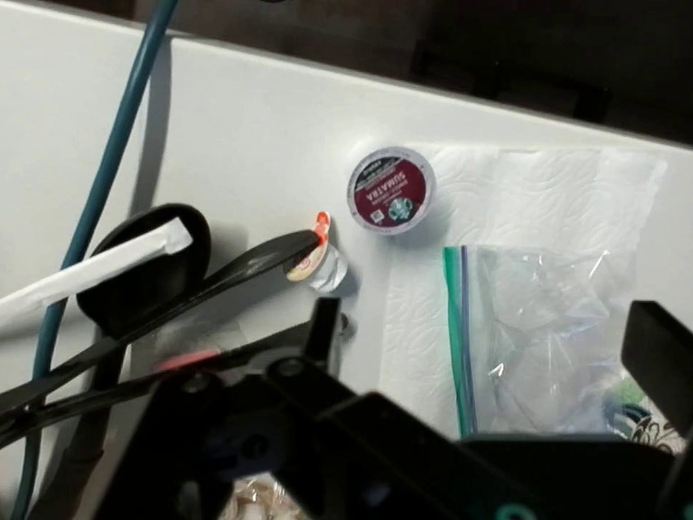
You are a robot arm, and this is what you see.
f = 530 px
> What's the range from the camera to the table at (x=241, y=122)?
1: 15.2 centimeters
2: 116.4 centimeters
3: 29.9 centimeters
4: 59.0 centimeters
3: 29.9 centimeters
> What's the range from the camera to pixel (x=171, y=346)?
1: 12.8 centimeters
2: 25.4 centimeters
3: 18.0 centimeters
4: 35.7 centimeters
4: 35.7 centimeters
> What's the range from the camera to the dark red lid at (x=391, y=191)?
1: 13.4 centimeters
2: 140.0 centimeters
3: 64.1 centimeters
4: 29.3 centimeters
4: 29.3 centimeters
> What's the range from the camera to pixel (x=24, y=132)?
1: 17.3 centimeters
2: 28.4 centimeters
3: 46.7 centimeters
2: 28.4 centimeters
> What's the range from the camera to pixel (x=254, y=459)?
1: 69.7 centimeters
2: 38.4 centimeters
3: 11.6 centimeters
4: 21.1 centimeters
3: 11.6 centimeters
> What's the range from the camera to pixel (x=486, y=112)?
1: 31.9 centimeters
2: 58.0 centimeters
1: 31.9 centimeters
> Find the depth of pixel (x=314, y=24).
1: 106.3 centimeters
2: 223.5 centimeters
1: 106.3 centimeters
